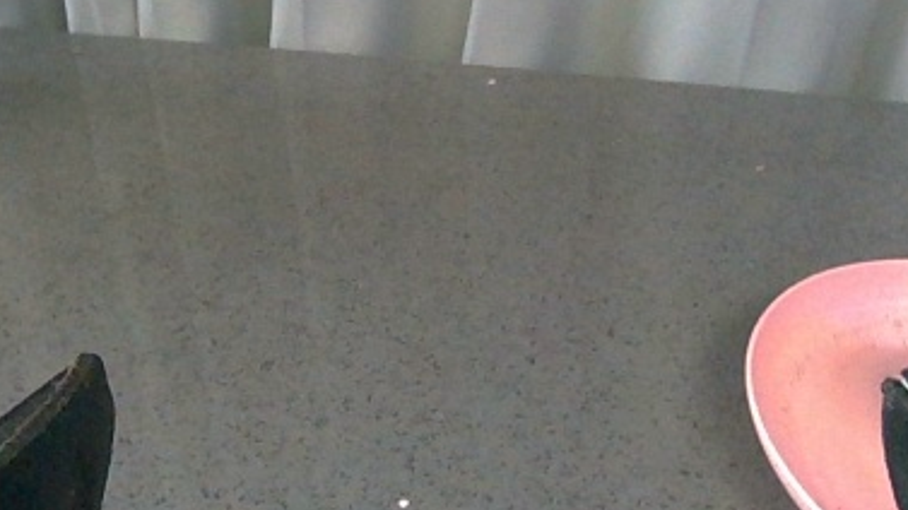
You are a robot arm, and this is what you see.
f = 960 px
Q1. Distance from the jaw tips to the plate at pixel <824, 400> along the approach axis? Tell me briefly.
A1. 24.6 cm along the approach axis.

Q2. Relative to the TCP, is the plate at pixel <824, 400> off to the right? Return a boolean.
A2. True

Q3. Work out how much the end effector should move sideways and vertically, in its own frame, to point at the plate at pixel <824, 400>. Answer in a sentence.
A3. It's 18.1 cm right and 22.4 cm down.

